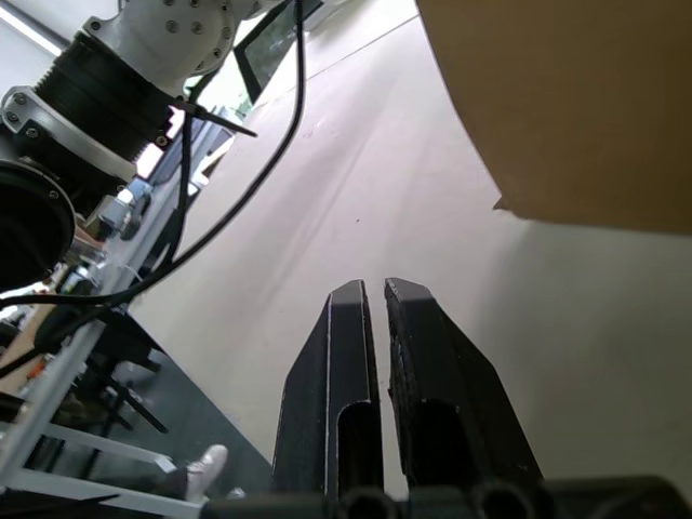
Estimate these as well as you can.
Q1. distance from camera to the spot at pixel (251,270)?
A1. 13.5 inches

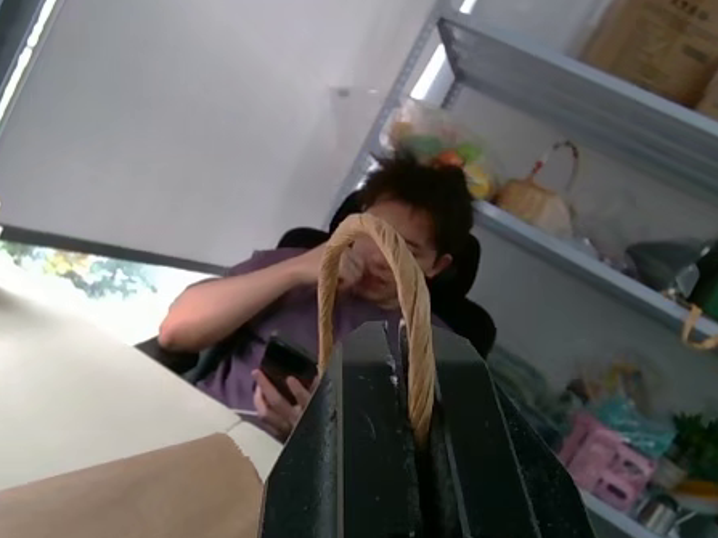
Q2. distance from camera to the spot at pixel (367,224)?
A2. 3.9 inches

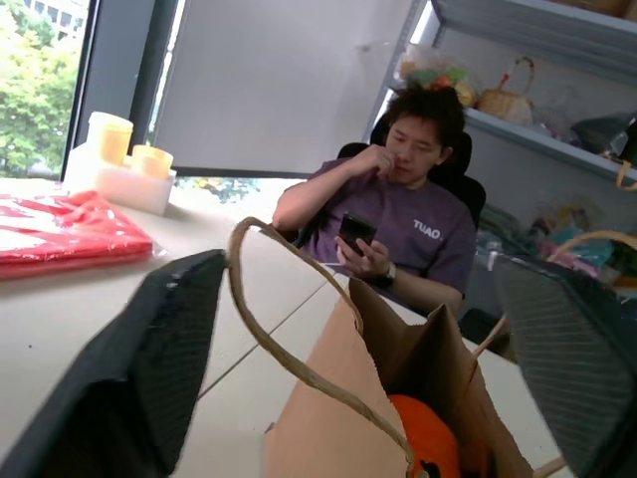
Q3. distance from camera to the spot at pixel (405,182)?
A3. 42.3 inches

